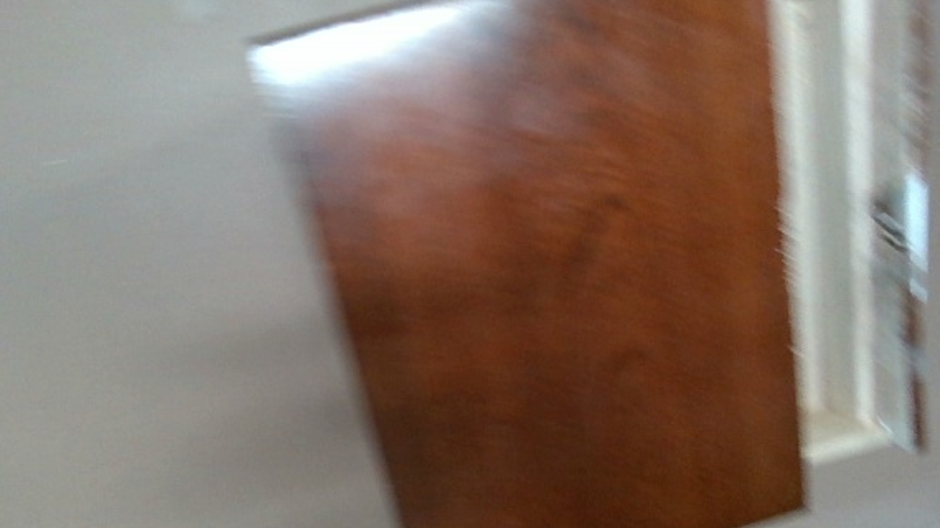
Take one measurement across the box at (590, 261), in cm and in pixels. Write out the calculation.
Real size ≈ 24.7 cm
Endpoints: (343, 328), (781, 211)
Size in the image = √((781 - 343)² + (328 - 211)²) = 453 px
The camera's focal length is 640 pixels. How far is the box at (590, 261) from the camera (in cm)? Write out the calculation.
Depth = focal length × real size / size in the image = 640 × 24.7 / 453 = 34.9 cm
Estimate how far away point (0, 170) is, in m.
0.495
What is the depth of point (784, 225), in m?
0.349
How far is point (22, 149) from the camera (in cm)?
49.3
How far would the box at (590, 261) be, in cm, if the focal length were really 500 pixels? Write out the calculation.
Depth = focal length × real size / size in the image = 500 × 24.7 / 453 = 27.3 cm
